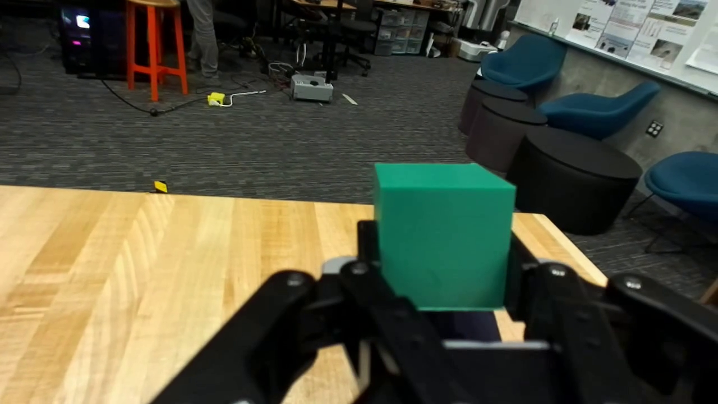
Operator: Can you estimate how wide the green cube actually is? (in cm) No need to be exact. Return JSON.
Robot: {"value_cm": 4}
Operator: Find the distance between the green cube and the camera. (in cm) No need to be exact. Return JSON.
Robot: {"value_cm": 14}
